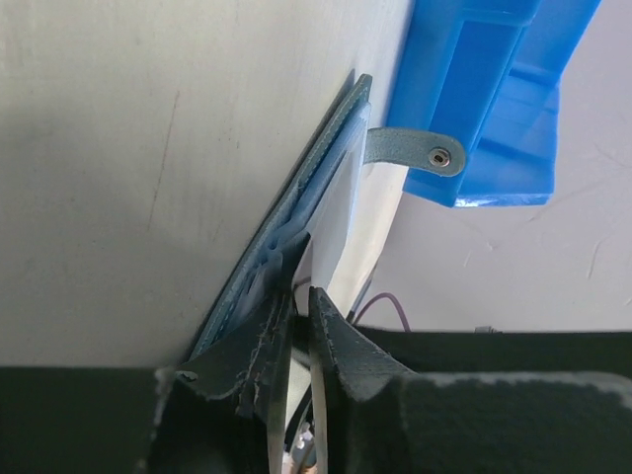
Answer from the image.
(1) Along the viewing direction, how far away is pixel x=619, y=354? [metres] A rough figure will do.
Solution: 0.12
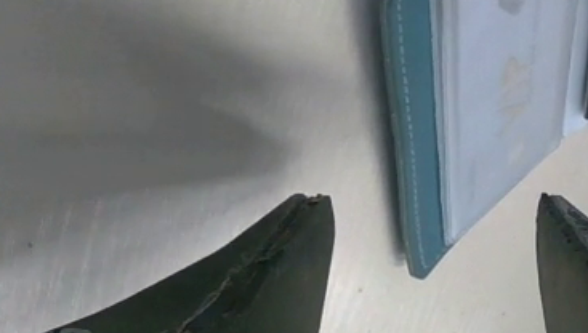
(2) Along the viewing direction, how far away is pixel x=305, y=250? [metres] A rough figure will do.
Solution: 0.13
